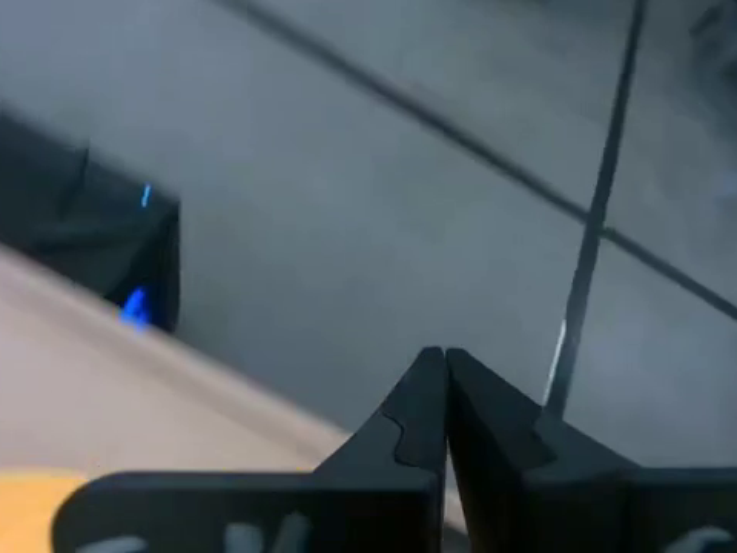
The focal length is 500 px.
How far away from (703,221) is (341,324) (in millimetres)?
1752

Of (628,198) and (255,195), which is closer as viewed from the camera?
(255,195)

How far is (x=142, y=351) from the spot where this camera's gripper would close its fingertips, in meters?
0.30

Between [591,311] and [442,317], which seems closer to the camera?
[442,317]

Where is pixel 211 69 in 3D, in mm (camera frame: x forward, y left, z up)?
(1611, 494, 653)

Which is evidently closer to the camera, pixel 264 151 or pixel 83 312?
pixel 83 312

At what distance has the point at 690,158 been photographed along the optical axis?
2.27 meters

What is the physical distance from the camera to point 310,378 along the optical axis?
4.223 ft

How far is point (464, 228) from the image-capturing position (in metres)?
1.66

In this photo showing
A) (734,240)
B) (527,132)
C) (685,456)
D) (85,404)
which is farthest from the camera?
(734,240)

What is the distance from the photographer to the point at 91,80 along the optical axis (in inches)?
57.43

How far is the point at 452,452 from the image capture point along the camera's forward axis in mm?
92

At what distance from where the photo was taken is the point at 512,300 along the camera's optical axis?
159.7cm

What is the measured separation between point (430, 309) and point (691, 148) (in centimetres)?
176.4

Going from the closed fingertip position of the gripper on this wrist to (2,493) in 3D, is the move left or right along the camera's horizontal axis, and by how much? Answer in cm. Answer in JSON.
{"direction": "left", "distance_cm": 12.7}

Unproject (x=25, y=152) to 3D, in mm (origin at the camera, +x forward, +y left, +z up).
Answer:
(768, 507, 183)

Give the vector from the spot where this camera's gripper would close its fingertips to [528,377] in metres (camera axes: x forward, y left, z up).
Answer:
(1.393, -0.476, -0.289)

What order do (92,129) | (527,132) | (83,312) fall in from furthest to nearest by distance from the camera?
1. (527,132)
2. (92,129)
3. (83,312)

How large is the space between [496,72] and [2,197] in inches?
72.75

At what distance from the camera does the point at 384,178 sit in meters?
1.64

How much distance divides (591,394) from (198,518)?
1.69 metres

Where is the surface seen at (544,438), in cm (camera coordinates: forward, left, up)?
(6.5, -2.3, -2.1)

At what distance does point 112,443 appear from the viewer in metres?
0.31

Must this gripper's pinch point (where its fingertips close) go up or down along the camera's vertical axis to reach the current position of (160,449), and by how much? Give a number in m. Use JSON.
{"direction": "down", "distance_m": 0.088}

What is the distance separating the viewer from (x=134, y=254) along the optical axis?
75.7cm

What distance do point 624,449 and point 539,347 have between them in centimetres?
39.5

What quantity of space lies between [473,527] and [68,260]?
30.71 inches
